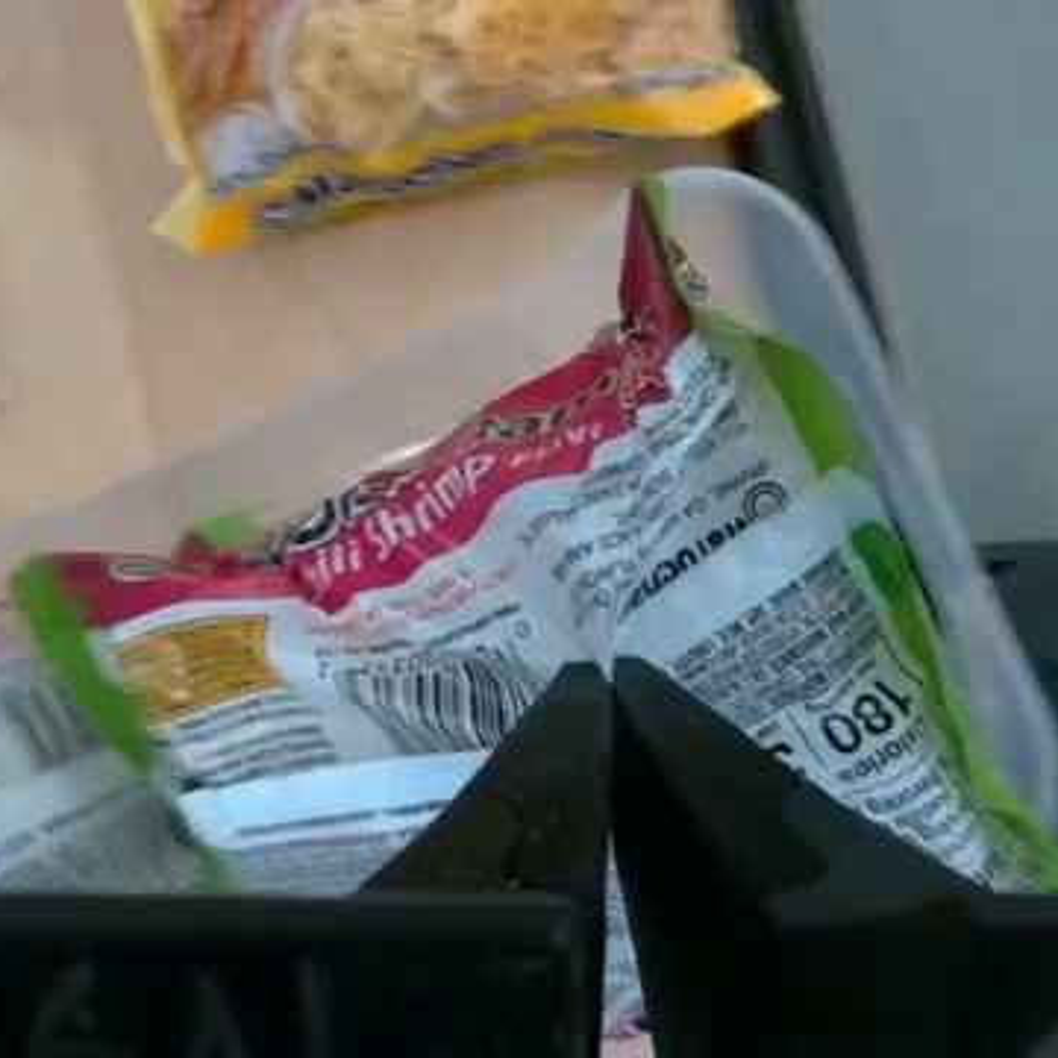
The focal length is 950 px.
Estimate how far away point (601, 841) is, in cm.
6.6
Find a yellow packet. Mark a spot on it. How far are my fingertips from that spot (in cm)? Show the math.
Where the fingertips would meet: at (594, 700), depth ≈ 10.9 cm
Yellow packet: at (339, 104), depth ≈ 20.5 cm
Ahead = object depth - fingertip depth = 20.5 - 10.9 = 9.6 cm
Right of the fingertips ≈ -4.6 cm
Down from the fingertips ≈ -11.3 cm
Straight-line distance = sqrt(ahead^2 + right^2 + down^2) = sqrt(9.6^2 + (-4.6)^2 + (-11.3)^2) = 15.5 cm
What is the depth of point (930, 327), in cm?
109.2
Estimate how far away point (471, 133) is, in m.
0.213
